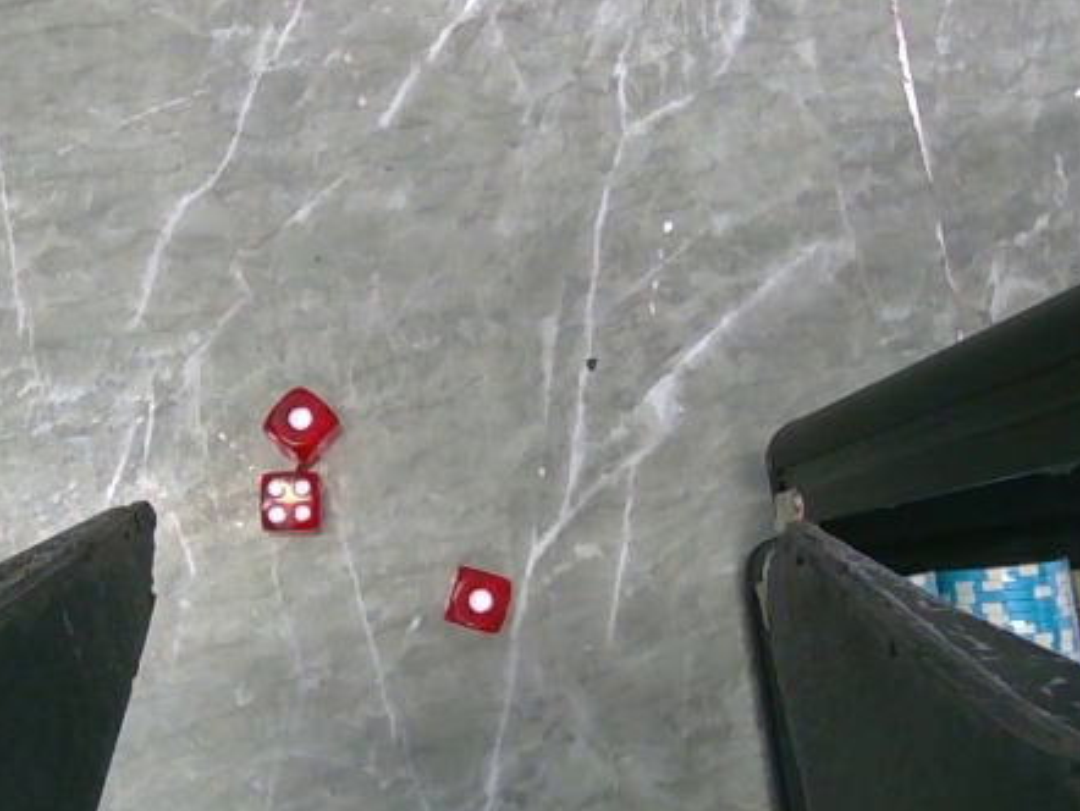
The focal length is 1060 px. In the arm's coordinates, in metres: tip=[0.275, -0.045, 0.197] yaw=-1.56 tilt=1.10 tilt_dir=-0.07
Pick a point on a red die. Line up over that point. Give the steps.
Red die: pixel (477, 607)
Where the gripper would land: (390, 586)
Offset right in the image ≈ 0.026 m
Offset up in the image ≈ -0.006 m
Image right, in the arm's axes = (cos(yaw), sin(yaw)) = (cos(-1.56), sin(-1.56)) = (0.011, -1.000)
Image up, in the arm's axes = (-sin(yaw), cos(yaw)) = (1.000, 0.011)
Move = offset right × image right + offset up × image up = 0.026 × (0.011, -1.000) + (-0.006) × (1.000, 0.011) = (-0.006, -0.026) m
Goal = tip + move = (0.275, -0.045) + (-0.006, -0.026) = (0.269, -0.071) m
Length of the move = √((-0.006)² + (-0.026)²) = 0.027 m
Already lined up (within 0.02 m)? 0.027 ≥ 0.02, so no
